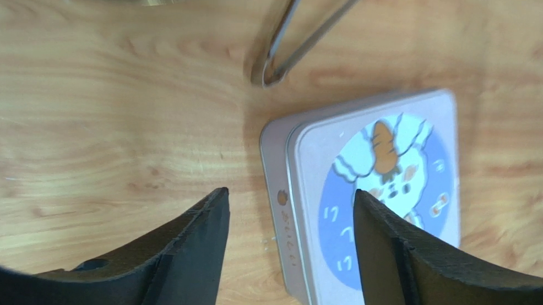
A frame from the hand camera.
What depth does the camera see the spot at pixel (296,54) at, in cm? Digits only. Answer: 31.4
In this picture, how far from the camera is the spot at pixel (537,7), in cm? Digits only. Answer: 47.2
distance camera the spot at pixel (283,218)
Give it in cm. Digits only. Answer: 30.1
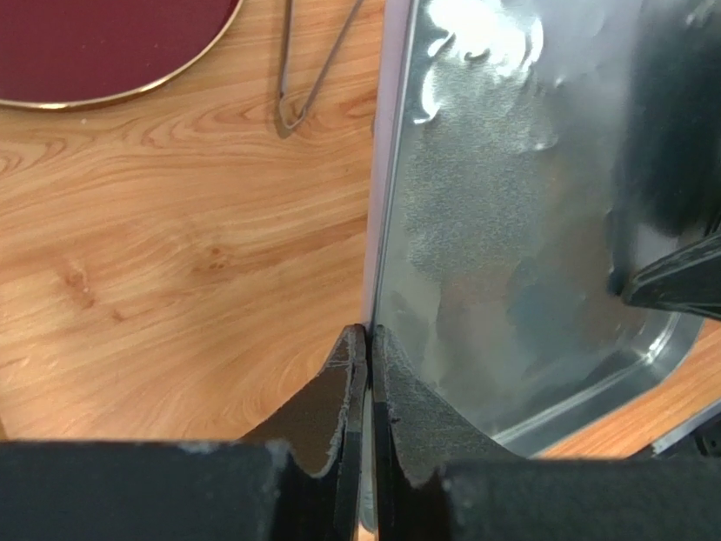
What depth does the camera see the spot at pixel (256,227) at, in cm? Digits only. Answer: 42.0
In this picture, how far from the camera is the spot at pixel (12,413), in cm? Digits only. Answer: 34.7
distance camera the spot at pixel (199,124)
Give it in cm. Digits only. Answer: 42.3
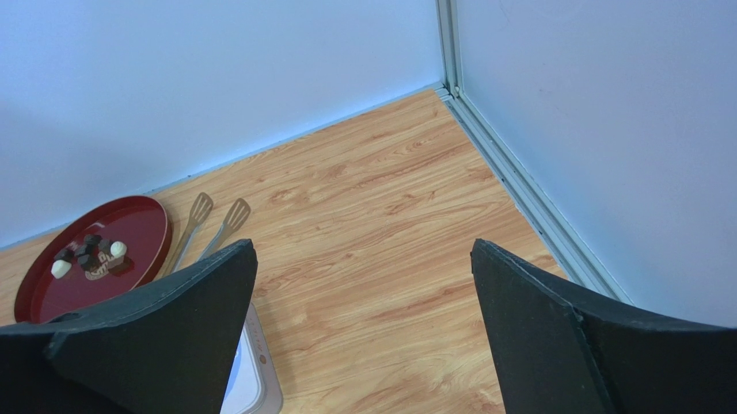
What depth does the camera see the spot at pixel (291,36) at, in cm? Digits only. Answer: 67.7
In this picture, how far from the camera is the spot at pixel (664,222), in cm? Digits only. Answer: 36.9
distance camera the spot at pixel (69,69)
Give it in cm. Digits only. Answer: 63.2
